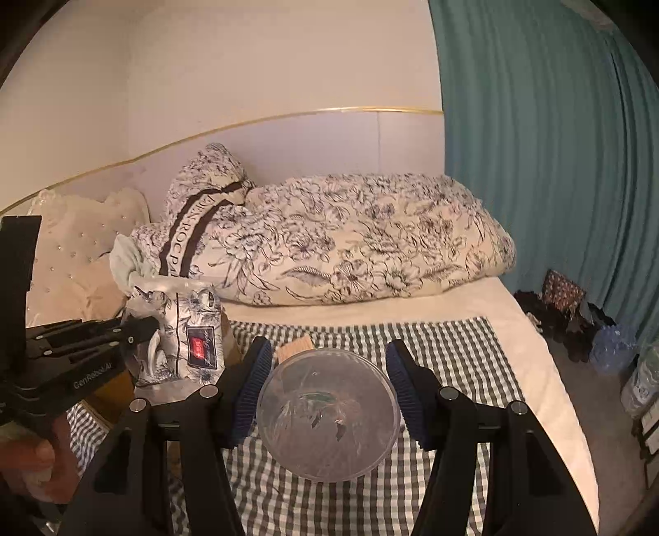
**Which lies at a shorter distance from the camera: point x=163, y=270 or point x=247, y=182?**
point x=163, y=270

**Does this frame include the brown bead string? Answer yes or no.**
no

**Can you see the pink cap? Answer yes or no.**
no

